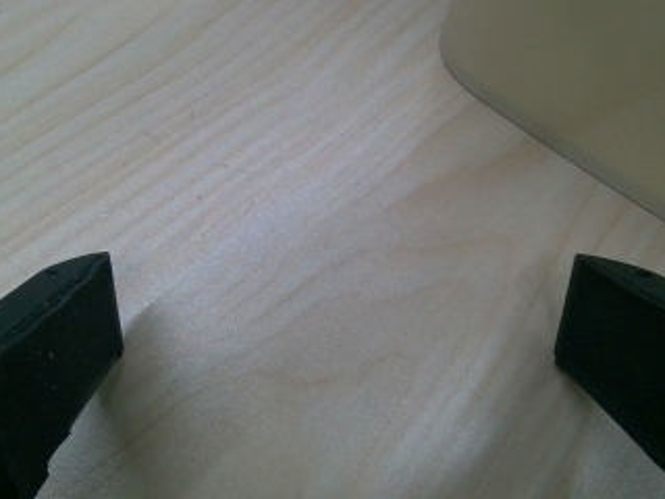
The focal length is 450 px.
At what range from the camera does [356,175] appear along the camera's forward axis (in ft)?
0.396

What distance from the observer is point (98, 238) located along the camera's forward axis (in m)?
0.108

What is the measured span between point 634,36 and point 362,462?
104 millimetres

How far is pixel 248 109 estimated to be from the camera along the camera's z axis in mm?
128

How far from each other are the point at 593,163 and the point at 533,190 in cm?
1.7

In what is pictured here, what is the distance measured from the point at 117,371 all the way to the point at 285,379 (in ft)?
0.121

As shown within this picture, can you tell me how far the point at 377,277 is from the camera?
109 millimetres

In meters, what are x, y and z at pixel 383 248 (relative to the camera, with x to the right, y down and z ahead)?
(0.012, 0.000, 0.112)

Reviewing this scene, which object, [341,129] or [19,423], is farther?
[341,129]

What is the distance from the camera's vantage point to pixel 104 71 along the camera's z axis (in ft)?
0.431

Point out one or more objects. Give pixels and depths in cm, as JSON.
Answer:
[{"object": "bin wall", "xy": [609, 94], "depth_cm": 10.8}]

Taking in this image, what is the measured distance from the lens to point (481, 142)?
128 mm

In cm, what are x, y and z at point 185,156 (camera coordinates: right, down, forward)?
(-4.0, -2.5, 12.0)

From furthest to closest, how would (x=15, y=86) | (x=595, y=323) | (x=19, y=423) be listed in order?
(x=15, y=86)
(x=595, y=323)
(x=19, y=423)

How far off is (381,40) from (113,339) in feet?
0.384

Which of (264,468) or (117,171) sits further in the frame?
(117,171)

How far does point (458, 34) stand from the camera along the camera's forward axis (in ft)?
0.427

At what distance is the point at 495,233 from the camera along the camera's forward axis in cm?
11.6
